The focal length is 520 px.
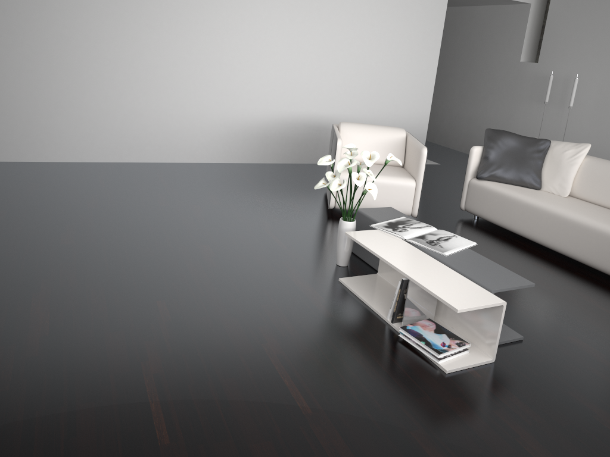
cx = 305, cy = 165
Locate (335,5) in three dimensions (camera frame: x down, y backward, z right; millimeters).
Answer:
(-1834, -5986, 343)

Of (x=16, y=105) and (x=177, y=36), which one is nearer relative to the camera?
(x=16, y=105)

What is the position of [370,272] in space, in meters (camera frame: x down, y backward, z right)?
(0.69, -3.35, 0.42)

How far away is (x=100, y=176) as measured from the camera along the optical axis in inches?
191

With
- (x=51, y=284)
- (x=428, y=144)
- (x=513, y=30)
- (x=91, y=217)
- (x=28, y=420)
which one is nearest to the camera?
(x=28, y=420)

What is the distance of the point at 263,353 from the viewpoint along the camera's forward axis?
2350 mm

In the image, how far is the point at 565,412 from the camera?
217 centimetres

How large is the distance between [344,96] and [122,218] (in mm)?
3308

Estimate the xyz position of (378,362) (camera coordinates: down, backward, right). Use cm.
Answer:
(89, -238, 33)

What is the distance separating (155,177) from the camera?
5.01m

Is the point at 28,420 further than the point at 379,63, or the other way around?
the point at 379,63

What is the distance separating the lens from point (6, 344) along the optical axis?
7.29 feet

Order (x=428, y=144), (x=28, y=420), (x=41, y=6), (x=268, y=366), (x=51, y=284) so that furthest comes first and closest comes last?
(x=428, y=144), (x=41, y=6), (x=51, y=284), (x=268, y=366), (x=28, y=420)

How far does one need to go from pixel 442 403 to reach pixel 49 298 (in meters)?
1.92

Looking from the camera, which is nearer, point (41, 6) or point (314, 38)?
point (41, 6)

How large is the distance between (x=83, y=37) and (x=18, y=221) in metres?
2.16

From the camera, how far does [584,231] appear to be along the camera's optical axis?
12.2 feet

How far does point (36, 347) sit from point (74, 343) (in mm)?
150

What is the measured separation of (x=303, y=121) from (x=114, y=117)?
6.88ft

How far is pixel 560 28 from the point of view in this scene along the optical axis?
6720mm

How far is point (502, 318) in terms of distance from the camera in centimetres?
243

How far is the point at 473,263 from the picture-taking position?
284cm

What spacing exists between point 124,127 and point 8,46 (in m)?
1.26
